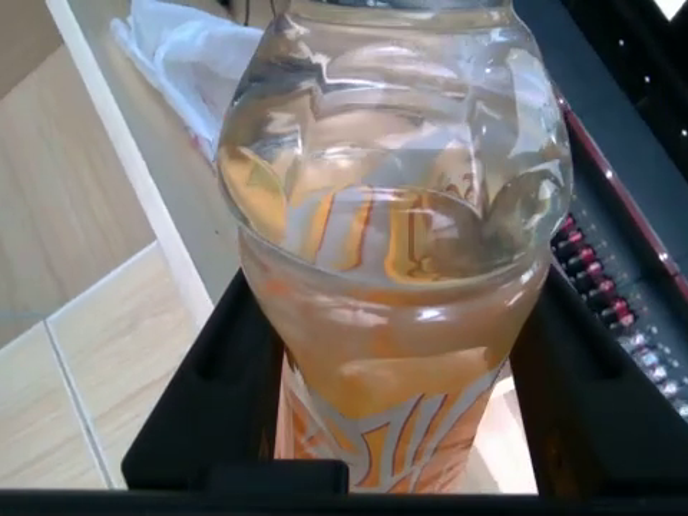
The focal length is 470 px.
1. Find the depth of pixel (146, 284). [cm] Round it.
32 centimeters.
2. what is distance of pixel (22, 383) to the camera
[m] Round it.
0.38 meters.
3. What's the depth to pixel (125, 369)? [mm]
332 millimeters.
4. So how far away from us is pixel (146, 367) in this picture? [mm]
324 millimeters.
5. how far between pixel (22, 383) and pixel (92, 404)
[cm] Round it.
8 centimeters.
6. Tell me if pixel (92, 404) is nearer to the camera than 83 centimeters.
Yes.
